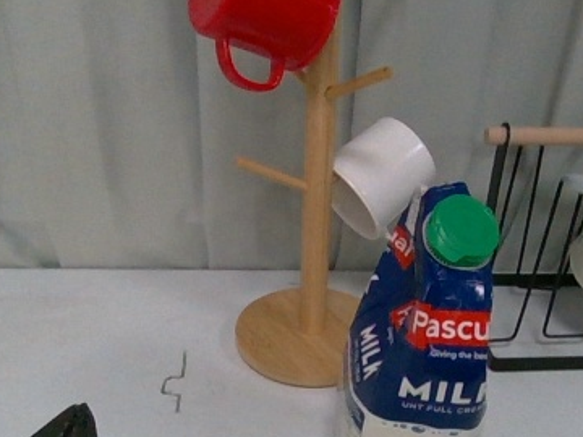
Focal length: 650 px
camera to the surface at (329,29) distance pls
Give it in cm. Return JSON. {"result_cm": 39.4}
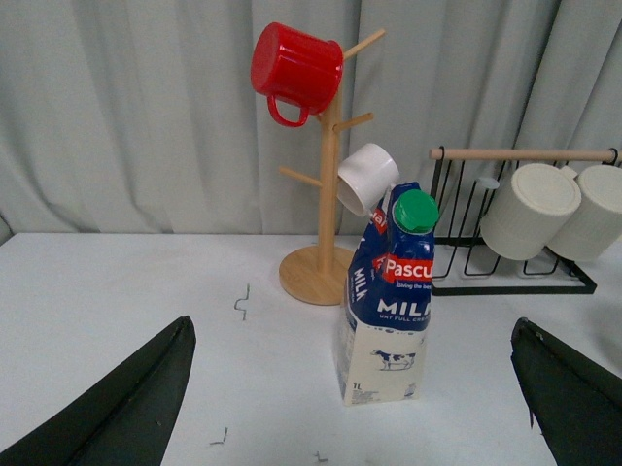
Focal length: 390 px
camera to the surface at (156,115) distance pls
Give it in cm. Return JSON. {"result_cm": 49.4}
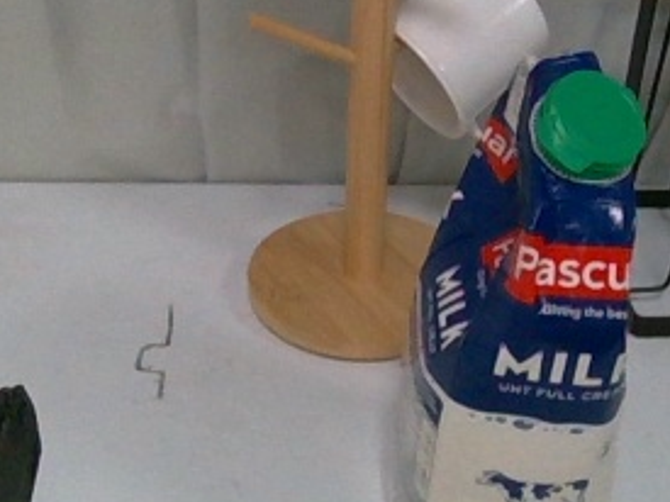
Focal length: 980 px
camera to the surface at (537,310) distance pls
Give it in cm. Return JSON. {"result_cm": 28.8}
